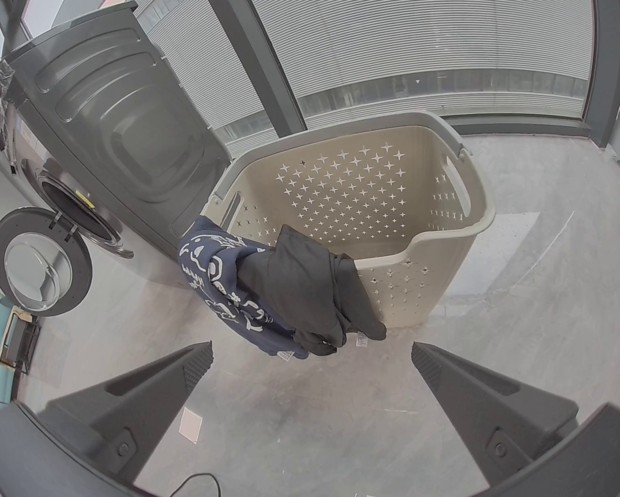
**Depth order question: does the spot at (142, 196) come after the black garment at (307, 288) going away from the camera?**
Yes

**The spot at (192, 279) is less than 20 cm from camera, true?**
No

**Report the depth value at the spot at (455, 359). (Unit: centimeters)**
7.3 cm or so.

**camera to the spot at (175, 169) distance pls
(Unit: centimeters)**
46.9 cm from the camera.

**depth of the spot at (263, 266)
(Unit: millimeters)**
The depth is 232 mm.

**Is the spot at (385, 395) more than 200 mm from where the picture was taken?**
Yes

